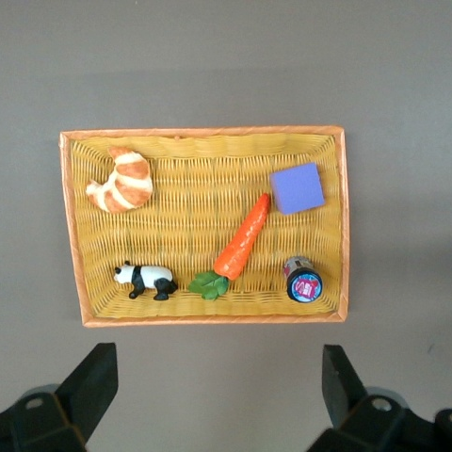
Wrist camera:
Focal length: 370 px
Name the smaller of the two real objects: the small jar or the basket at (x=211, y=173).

the small jar

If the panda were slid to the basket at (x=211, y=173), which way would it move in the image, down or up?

up

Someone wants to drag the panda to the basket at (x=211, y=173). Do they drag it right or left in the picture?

right

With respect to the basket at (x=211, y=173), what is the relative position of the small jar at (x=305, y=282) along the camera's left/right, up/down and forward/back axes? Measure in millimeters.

right: 135mm, down: 160mm, back: 63mm

